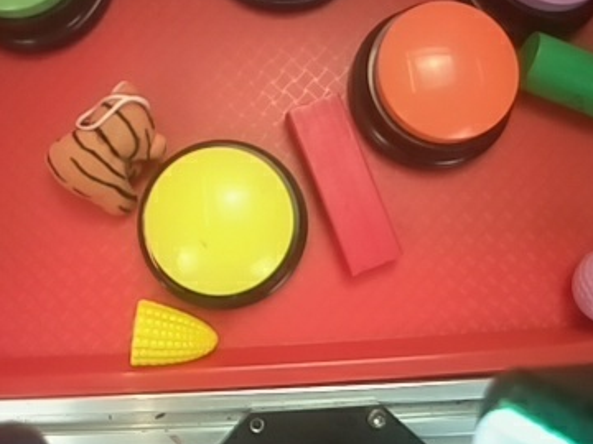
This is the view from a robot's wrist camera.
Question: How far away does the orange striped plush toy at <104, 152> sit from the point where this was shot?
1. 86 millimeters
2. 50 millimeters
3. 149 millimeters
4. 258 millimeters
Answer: 4.

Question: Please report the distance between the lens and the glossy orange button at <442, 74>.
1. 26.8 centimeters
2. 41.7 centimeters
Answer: 1.

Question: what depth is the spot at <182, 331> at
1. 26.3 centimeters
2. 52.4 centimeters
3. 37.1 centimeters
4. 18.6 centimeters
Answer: 1.

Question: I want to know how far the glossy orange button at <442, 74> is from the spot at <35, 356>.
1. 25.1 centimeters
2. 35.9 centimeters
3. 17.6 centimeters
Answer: 1.

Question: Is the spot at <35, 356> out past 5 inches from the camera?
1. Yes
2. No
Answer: 1.

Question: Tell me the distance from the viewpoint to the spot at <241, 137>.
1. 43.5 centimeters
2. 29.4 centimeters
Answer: 2.

